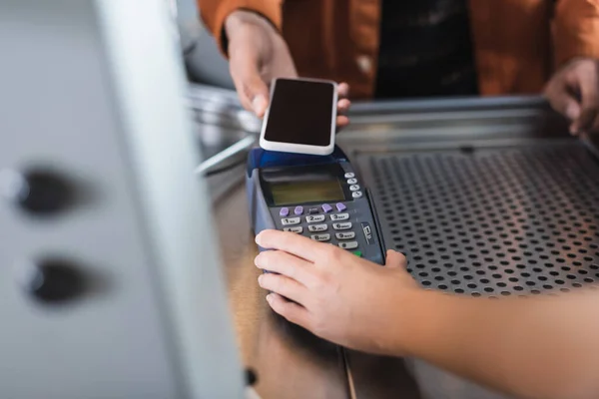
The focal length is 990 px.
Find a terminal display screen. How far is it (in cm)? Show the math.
Location: (302, 186)
Endpoints: (264, 187), (340, 185)
Apparent size = sqrt((340 - 264)**2 + (187 - 185)**2) = 76 px
Real size ~ 6.5 cm
Depth = focal length * real size / apparent size = 990 * 6.5 / 76 = 84.7 cm
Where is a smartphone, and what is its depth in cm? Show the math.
Location: (300, 117)
Endpoints: (280, 151), (323, 81)
Apparent size = sqrt((323 - 280)**2 + (151 - 81)**2) = 82 px
Real size ~ 7.5 cm
Depth = focal length * real size / apparent size = 990 * 7.5 / 82 = 90.5 cm
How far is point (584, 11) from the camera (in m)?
1.14
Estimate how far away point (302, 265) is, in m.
0.75
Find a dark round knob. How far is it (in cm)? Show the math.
Location: (53, 281)
Endpoints: (25, 278), (83, 283)
Apparent size = sqrt((83 - 25)**2 + (283 - 278)**2) = 58 px
Real size ~ 3.2 cm
Depth = focal length * real size / apparent size = 990 * 3.2 / 58 = 54.6 cm
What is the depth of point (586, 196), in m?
0.93
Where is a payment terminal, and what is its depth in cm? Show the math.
Location: (313, 200)
Endpoints: (248, 168), (380, 235)
Apparent size = sqrt((380 - 248)**2 + (235 - 168)**2) = 148 px
Real size ~ 12.5 cm
Depth = focal length * real size / apparent size = 990 * 12.5 / 148 = 83.6 cm
